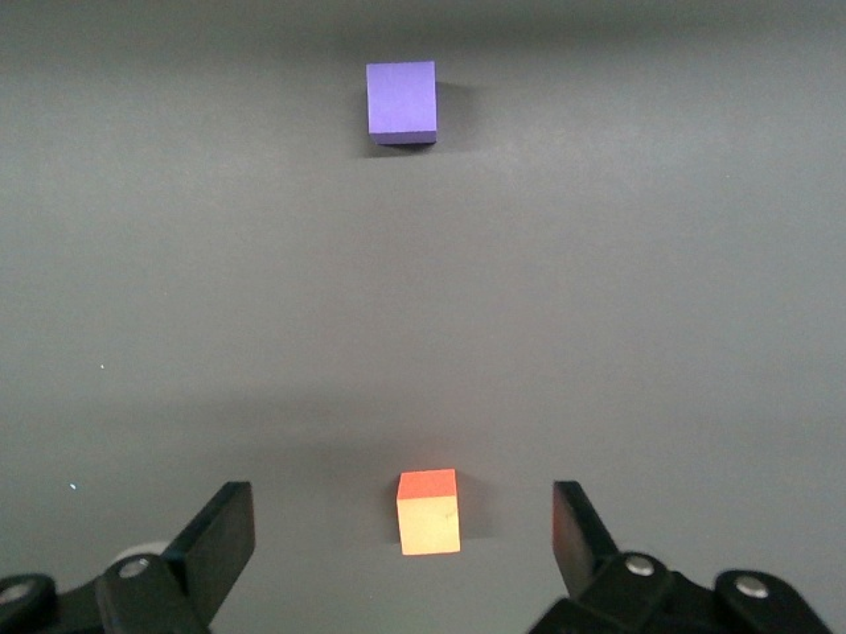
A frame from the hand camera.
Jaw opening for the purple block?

0.061 meters

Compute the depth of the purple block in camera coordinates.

0.463 meters

